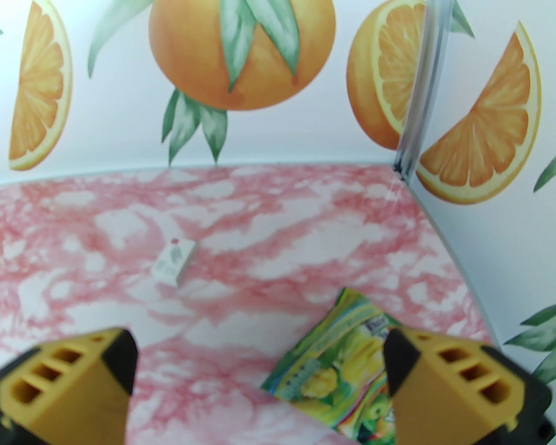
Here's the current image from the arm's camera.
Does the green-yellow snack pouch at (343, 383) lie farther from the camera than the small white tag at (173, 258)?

no

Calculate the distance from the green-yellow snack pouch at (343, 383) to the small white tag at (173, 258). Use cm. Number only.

20.2

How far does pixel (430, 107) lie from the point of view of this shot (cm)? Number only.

40.7

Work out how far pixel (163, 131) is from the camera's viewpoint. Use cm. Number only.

43.4

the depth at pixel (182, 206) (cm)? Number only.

37.3

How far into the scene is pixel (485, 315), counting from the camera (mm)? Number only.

281

